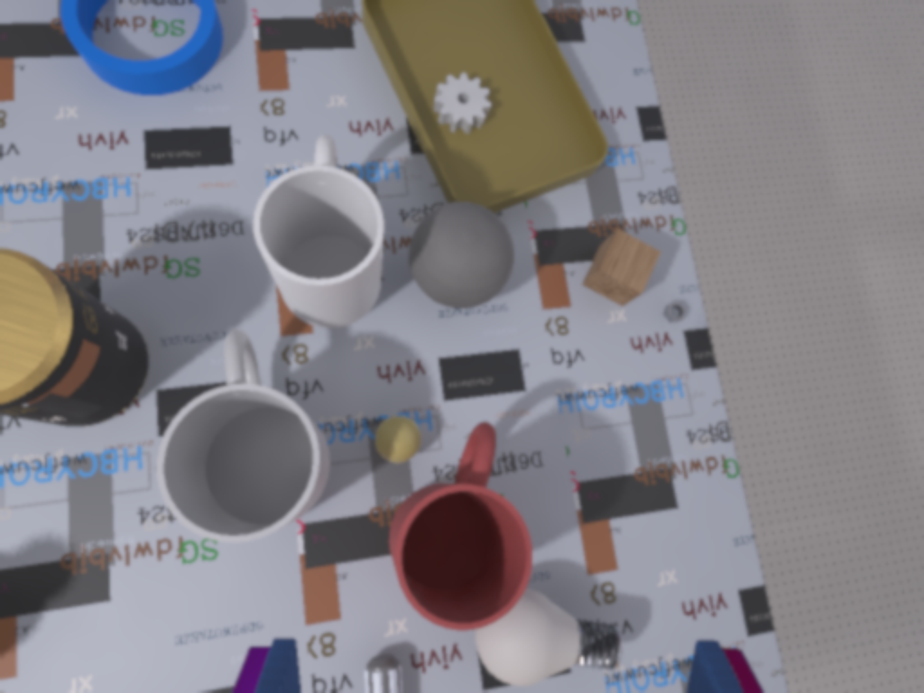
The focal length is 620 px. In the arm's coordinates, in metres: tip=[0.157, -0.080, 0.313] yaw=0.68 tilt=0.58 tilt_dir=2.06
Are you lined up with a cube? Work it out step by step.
Cube: pixel (621, 267)
Where the gripper would land: (416, 548)
Gap right in the picture ≈ 0.129 m
Gap up in the picture ≈ 0.179 m
Picture right, in the arm's axes = (cos(yaw), sin(yaw)) = (cos(0.68), sin(0.68)) = (0.778, 0.629)
Picture up, in the arm's axes = (-sin(yaw), cos(yaw)) = (-0.629, 0.778)
Move = gap right · picture right + gap up · picture up = 0.129 · (0.778, 0.629) + 0.179 · (-0.629, 0.778) = (-0.012, 0.220) m
Target = tip + move = (0.157, -0.080) + (-0.012, 0.220) = (0.145, 0.140) m
Length of the move = √((-0.012)² + 0.220²) = 0.220 m
Lined up (within 0.02 m)? 0.220 ≥ 0.02, so no
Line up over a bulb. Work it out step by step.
Bulb: pixel (545, 643)
Where the gripper would land: (416, 548)
Gap right in the picture ≈ 0.068 m
Gap up in the picture ≈ -0.045 m
Picture right, in the arm's axes = (cos(yaw), sin(yaw)) = (cos(0.68), sin(0.68)) = (0.778, 0.629)
Picture up, in the arm's axes = (-sin(yaw), cos(yaw)) = (-0.629, 0.778)
Move = gap right · picture right + gap up · picture up = 0.068 · (0.778, 0.629) + (-0.045) · (-0.629, 0.778) = (0.081, 0.008) m
Target = tip + move = (0.157, -0.080) + (0.081, 0.008) = (0.238, -0.072) m
Length of the move = √(0.081² + 0.008²) = 0.081 m
Already lined up (within 0.02 m)? 0.081 ≥ 0.02, so no
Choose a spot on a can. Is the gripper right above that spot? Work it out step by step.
Can: pixel (64, 349)
Where the gripper would land: (416, 548)
Gap right in the picture ≈ -0.168 m
Gap up in the picture ≈ 0.098 m
Picture right, in the arm's axes = (cos(yaw), sin(yaw)) = (cos(0.68), sin(0.68)) = (0.778, 0.629)
Picture up, in the arm's axes = (-sin(yaw), cos(yaw)) = (-0.629, 0.778)
Move = gap right · picture right + gap up · picture up = -0.168 · (0.778, 0.629) + 0.098 · (-0.629, 0.778) = (-0.192, -0.029) m
Target = tip + move = (0.157, -0.080) + (-0.192, -0.029) = (-0.035, -0.109) m
Length of the move = √((-0.192)² + (-0.029)²) = 0.194 m
Lined up (within 0.02 m)? 0.194 ≥ 0.02, so no
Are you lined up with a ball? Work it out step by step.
Ball: pixel (397, 439)
Where the gripper would land: (416, 548)
Gap right in the picture ≈ -0.014 m
Gap up in the picture ≈ 0.065 m
Picture right, in the arm's axes = (cos(yaw), sin(yaw)) = (cos(0.68), sin(0.68)) = (0.778, 0.629)
Picture up, in the arm's axes = (-sin(yaw), cos(yaw)) = (-0.629, 0.778)
Move = gap right · picture right + gap up · picture up = -0.014 · (0.778, 0.629) + 0.065 · (-0.629, 0.778) = (-0.052, 0.042) m
Target = tip + move = (0.157, -0.080) + (-0.052, 0.042) = (0.105, -0.038) m
Length of the move = √((-0.052)² + 0.042²) = 0.067 m
Lined up (within 0.02 m)? 0.067 ≥ 0.02, so no
